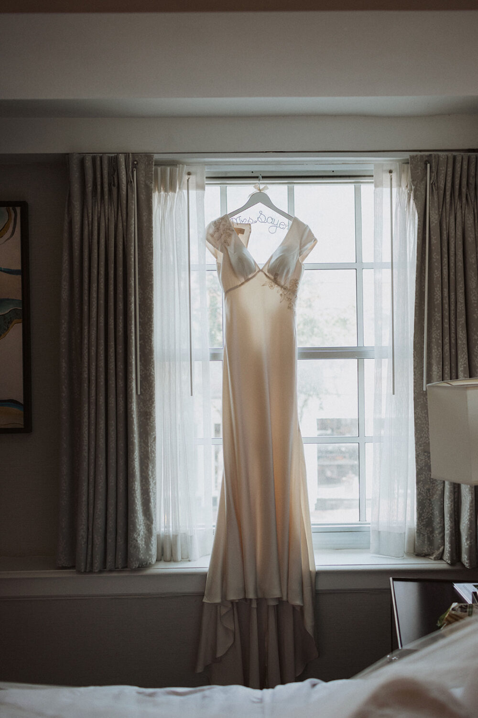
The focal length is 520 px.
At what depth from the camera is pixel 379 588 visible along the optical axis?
2.07m

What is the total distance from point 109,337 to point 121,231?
438mm

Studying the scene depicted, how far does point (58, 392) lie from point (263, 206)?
1192 millimetres

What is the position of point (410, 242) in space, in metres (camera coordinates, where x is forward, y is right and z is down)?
(2.19, 0.73, -0.49)

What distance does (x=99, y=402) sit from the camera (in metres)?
2.08

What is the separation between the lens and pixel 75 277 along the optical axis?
212cm

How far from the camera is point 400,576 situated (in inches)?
81.4

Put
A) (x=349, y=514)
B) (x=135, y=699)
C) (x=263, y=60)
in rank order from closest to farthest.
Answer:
(x=135, y=699) < (x=263, y=60) < (x=349, y=514)

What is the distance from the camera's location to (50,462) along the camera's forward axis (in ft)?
7.40

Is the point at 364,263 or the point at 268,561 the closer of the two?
the point at 268,561

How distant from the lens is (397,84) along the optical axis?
6.42ft

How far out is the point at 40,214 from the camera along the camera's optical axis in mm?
2270

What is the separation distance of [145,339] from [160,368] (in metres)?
0.14

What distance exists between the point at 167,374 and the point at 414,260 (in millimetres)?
1154

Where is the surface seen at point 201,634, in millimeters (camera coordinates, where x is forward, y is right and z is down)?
(2002, -144, 1068)

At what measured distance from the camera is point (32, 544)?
225 cm

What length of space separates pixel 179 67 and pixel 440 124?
110 centimetres

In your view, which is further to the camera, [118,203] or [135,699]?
[118,203]

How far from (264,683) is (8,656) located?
3.34 feet

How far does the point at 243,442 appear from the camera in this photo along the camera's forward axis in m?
2.02

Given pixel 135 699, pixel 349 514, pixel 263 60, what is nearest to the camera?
pixel 135 699

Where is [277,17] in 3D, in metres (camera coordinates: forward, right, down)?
(1.86, 0.14, -1.23)

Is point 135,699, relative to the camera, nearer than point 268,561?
Yes
